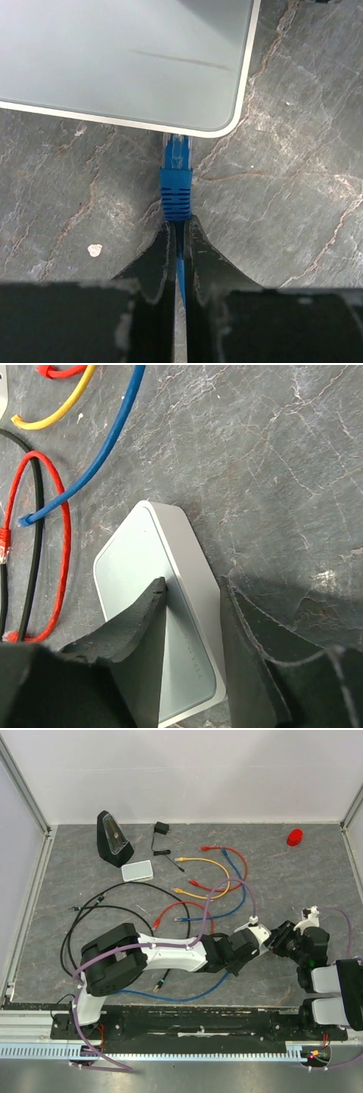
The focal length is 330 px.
Input: Is the switch at (138, 550) less than 6 centimetres from the gripper's fingertips? Reply YES or NO.
Output: YES
